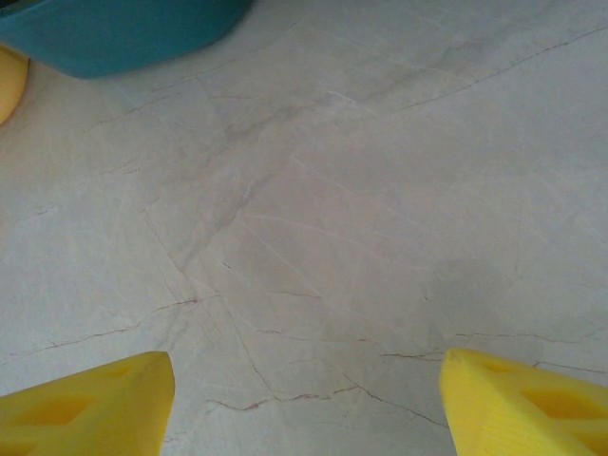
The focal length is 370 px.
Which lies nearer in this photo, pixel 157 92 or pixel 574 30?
pixel 574 30

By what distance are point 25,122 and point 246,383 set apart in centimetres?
22.7

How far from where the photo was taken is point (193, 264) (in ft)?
0.584

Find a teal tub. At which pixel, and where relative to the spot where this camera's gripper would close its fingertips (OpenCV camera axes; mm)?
[115, 39], offset (-86, -122, 77)

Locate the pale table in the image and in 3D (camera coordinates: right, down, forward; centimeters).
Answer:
(313, 218), at (0.6, -0.4, 15.9)

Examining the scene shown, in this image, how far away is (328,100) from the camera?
0.165 meters

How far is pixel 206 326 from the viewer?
170 millimetres

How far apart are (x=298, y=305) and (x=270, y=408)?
44 millimetres

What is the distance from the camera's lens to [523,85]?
0.136 m

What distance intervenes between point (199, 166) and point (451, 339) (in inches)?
5.36

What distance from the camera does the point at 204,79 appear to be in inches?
7.59

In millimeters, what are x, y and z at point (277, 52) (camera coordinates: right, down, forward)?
(-10, -85, 178)

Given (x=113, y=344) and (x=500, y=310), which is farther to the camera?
(x=113, y=344)

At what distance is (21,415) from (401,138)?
0.465 ft

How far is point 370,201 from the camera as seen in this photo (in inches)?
5.92

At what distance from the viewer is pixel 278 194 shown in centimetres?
16.7

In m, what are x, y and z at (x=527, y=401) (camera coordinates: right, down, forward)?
(0.040, 0.030, 0.065)

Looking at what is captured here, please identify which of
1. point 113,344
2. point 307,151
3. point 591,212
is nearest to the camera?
point 591,212

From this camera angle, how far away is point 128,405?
0.235 feet
